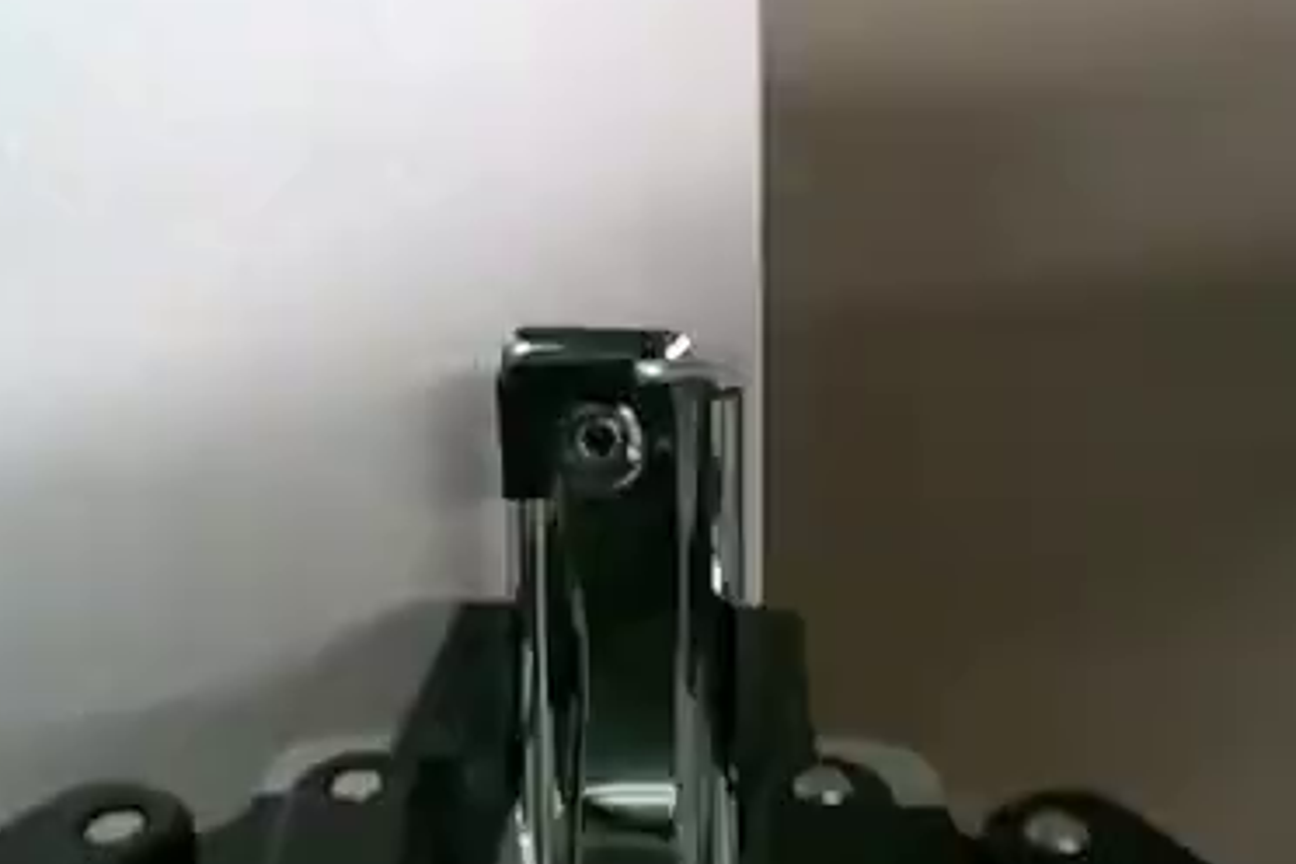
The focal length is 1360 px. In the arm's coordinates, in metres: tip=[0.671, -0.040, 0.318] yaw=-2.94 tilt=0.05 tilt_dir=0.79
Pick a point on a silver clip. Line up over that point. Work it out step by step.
Silver clip: at (625, 726)
Spot straight below the gripper: (631, 677)
Offset right in the picture ≈ 0.000 m
Offset up in the picture ≈ 0.001 m
Picture right, in the arm's axes = (cos(yaw), sin(yaw)) = (cos(-2.94), sin(-2.94)) = (-0.980, -0.200)
Picture up, in the arm's axes = (-sin(yaw), cos(yaw)) = (0.200, -0.980)
Move = offset right × picture right + offset up × picture up = 0.000 × (-0.980, -0.200) + 0.001 × (0.200, -0.980) = (0.000, -0.001) m
Goal = tip + move = (0.671, -0.040) + (0.000, -0.001) = (0.671, -0.041) m
Length of the move = √(0.000² + (-0.001)²) = 0.001 m
Lined up before the move (within 0.02 m)? 0.001 < 0.02, so yes
